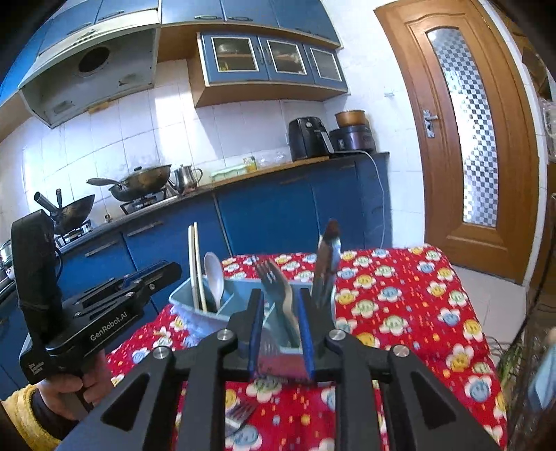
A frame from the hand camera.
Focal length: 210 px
Distance from camera to the surface at (405,337): does it exceed 0.1m? Reply YES or NO. Answer: YES
Could you check which is nearer to the camera, the surface at (345,326) or the surface at (155,208)? Answer: the surface at (345,326)
Which is closest to the camera between the surface at (236,306) and the surface at (223,195)? Answer: the surface at (236,306)
At what distance from the camera does the surface at (419,133) appear? (in meters) Answer: 1.014m
the surface at (172,196) further than 0.7m from cam
Reply YES or NO. Answer: YES
